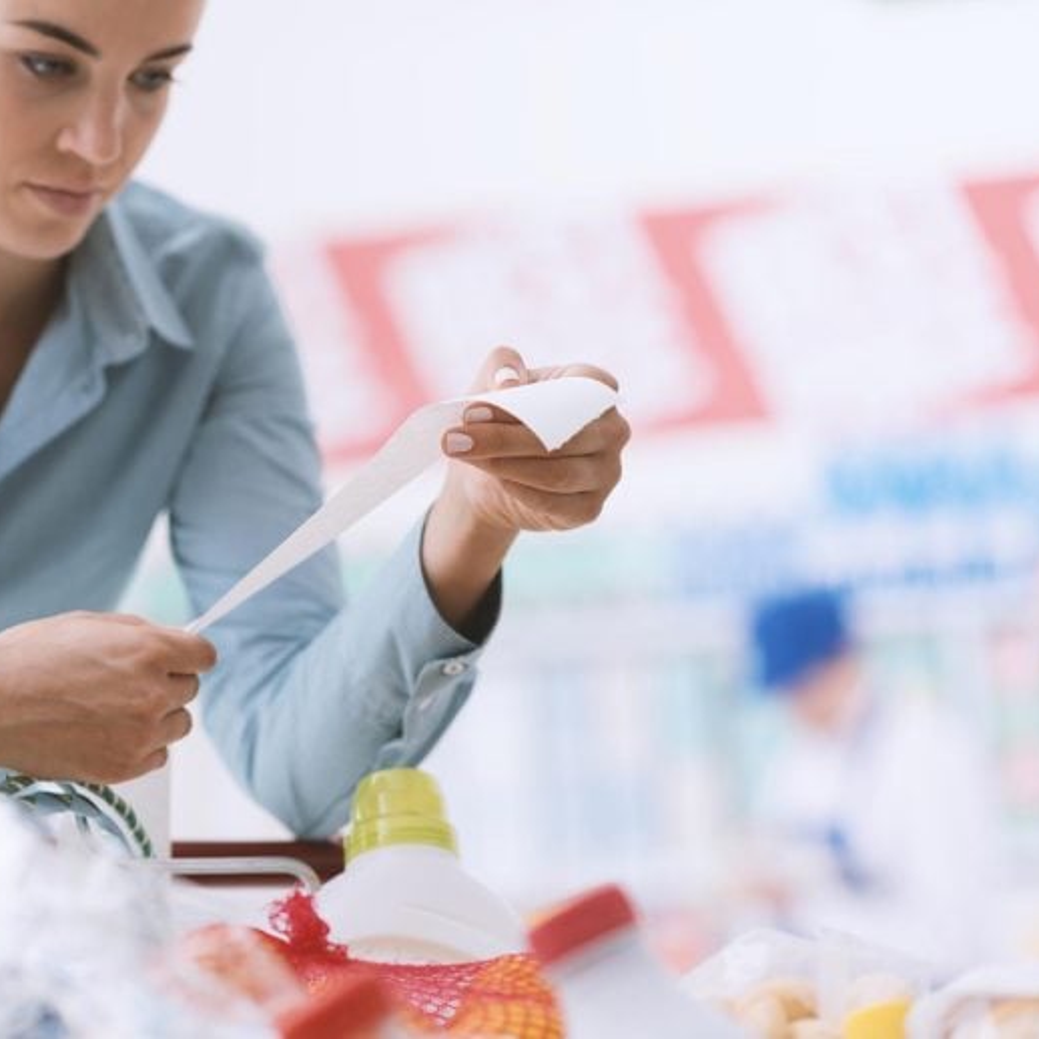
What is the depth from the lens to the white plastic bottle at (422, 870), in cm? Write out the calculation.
Opposite edges: (316, 910), (512, 910)
Real span parallel to the image plane ≈ 7.7 cm
Apparent span = 512 − 316 = 196 px
Focal length ≈ 3430 px
Distance from the camera = focal length × real span ÷ apparent span = 3430 × 7.7 ÷ 196 = 134.8 cm
